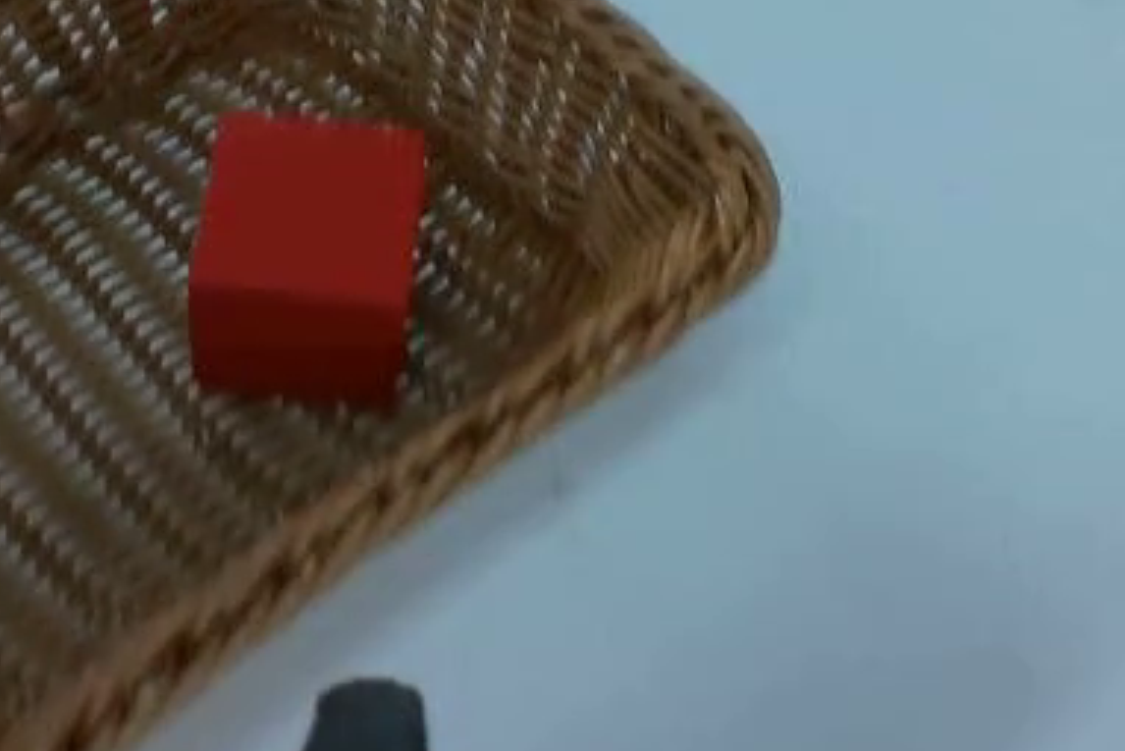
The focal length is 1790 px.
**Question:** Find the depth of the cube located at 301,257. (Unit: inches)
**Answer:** 19.6

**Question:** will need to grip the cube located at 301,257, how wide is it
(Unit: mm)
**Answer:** 62

